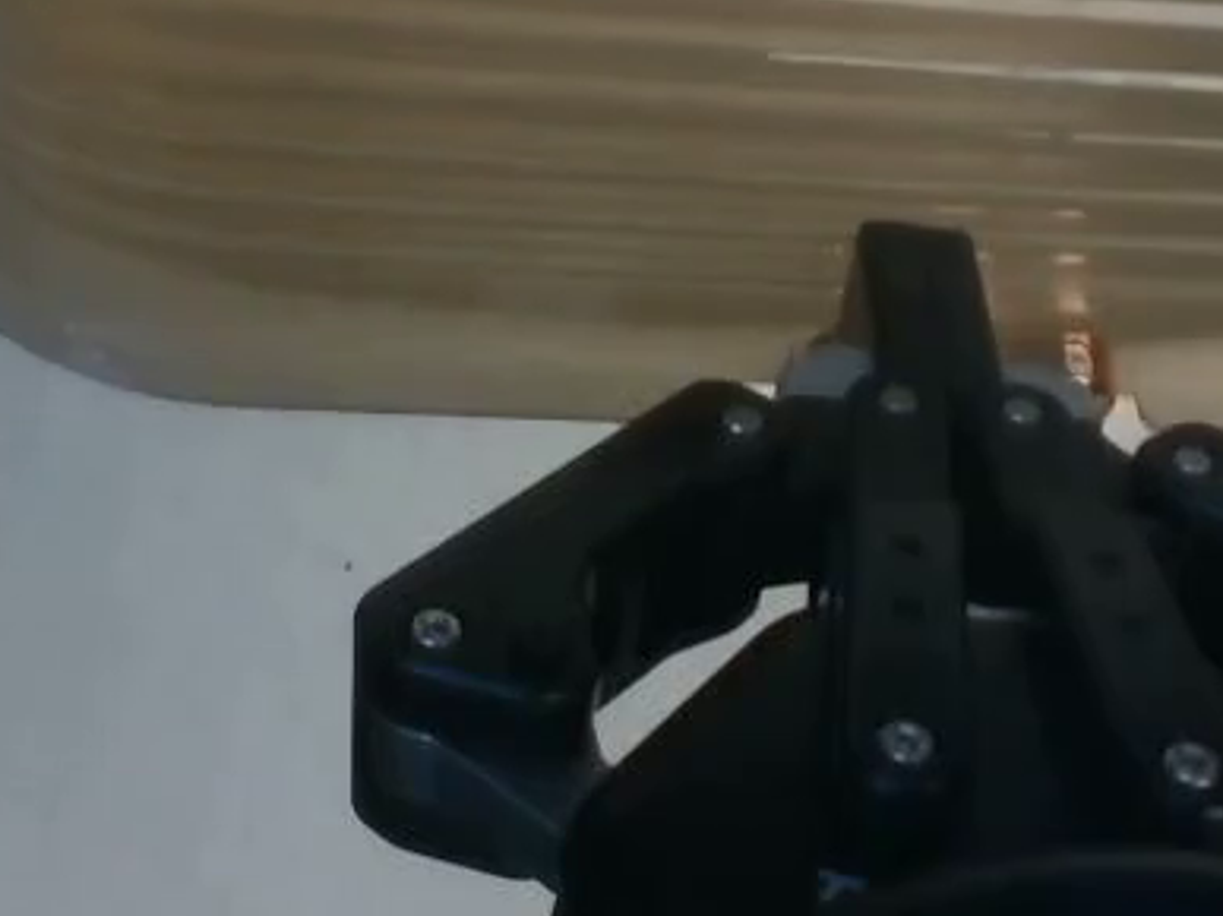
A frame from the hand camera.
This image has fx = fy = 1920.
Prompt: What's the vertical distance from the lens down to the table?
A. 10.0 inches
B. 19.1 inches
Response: B

